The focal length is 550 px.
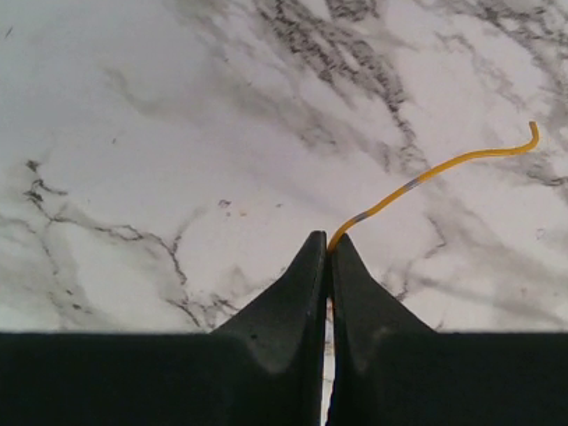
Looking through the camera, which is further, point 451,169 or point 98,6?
point 451,169

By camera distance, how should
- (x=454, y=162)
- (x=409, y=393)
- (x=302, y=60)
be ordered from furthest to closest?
(x=454, y=162) > (x=302, y=60) > (x=409, y=393)

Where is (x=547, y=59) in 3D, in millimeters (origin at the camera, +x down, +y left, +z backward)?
(-68, -117, -228)

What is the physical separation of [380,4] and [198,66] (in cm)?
7.4

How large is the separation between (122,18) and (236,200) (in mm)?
72

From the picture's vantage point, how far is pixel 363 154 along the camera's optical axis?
0.693 ft

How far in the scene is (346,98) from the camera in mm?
206

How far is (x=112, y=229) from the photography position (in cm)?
19.1

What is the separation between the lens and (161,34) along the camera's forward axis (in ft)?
0.61

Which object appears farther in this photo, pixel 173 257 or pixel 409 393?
pixel 173 257

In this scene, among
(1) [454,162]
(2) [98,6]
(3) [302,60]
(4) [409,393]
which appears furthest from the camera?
(1) [454,162]

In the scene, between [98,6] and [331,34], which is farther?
[331,34]

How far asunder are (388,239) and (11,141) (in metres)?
0.14

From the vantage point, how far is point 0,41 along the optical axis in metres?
0.17

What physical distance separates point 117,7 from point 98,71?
2.2cm

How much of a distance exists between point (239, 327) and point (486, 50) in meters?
0.18

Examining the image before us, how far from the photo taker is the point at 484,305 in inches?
9.31

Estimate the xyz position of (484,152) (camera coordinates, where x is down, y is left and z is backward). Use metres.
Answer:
(-0.026, -0.086, -0.226)

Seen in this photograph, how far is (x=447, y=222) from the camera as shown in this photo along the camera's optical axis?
22.5cm

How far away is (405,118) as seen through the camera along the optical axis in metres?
0.21

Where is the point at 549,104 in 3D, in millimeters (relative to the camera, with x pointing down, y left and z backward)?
(-48, -119, -231)

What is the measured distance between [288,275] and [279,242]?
0.10m

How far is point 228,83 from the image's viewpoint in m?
0.19
